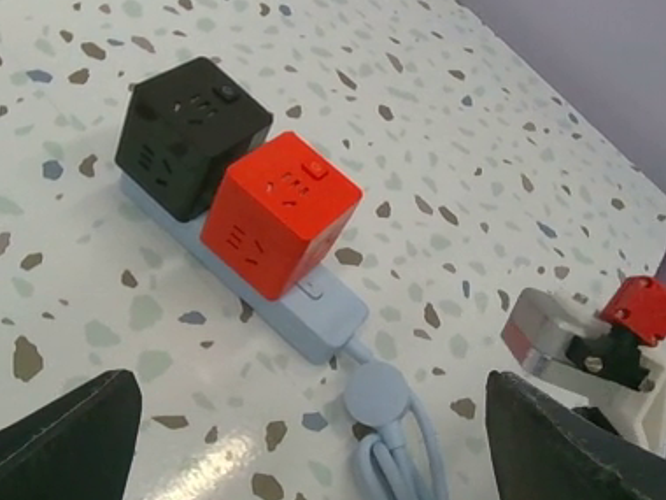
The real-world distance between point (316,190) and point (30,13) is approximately 27.2cm.
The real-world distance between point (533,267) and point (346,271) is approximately 17.7cm.
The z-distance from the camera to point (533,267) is 55.4cm.
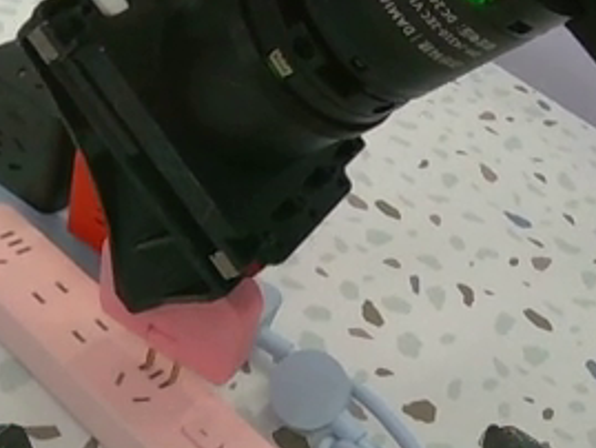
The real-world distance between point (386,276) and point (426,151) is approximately 16.2cm.
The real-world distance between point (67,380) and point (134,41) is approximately 17.1cm.
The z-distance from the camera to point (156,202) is 26.3cm.
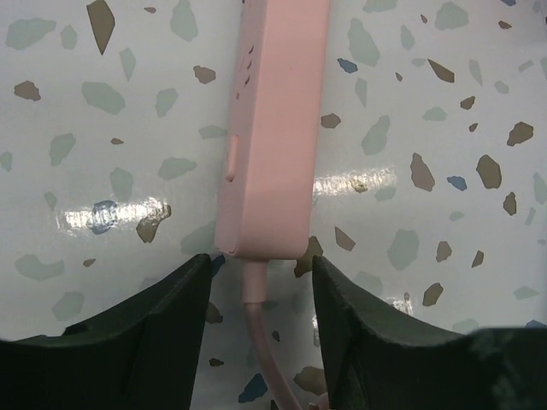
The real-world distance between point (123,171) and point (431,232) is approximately 15.4cm.
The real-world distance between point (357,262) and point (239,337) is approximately 6.6cm.
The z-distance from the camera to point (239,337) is 15.2cm.
